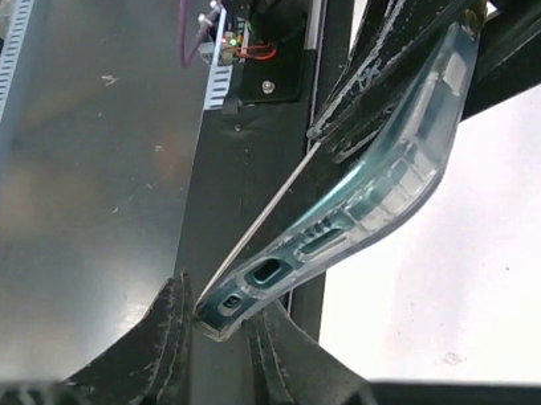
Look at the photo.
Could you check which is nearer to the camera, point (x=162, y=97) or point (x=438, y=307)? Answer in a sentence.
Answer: The nearer to the camera, of point (x=162, y=97) and point (x=438, y=307), is point (x=438, y=307).
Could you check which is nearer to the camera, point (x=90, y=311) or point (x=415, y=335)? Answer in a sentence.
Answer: The nearer to the camera, of point (x=90, y=311) and point (x=415, y=335), is point (x=415, y=335).
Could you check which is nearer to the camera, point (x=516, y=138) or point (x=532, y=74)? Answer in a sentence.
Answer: The nearer to the camera, of point (x=516, y=138) and point (x=532, y=74), is point (x=532, y=74).
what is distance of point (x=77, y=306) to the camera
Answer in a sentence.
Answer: The range from the camera to point (x=77, y=306) is 56.2 cm.
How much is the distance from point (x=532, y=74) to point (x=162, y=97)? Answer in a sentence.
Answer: distance from point (x=532, y=74) to point (x=162, y=97) is roughly 51.9 cm
